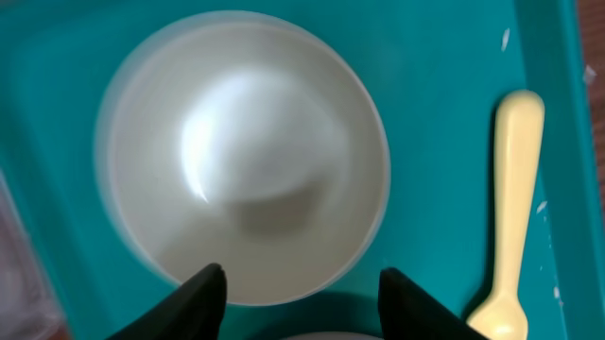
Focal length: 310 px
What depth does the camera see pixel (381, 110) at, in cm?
Roughly 17.0 centimeters.
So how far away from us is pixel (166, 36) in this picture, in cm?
Roughly 17.3 centimeters.
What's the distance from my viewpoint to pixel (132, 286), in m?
0.209 meters, roughly.
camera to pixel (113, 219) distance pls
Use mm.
200 millimeters or so.
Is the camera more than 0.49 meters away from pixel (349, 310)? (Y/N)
N
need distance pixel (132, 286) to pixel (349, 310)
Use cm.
About 14.7 centimeters, straight-line.
